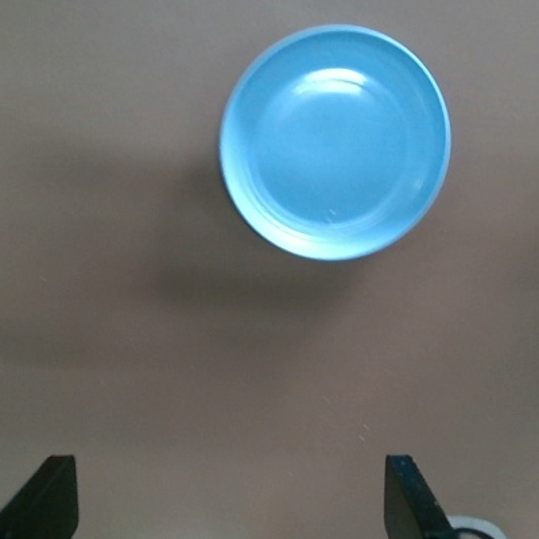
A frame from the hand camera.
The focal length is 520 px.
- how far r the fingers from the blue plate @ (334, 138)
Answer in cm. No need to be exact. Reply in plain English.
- It measures 36 centimetres.
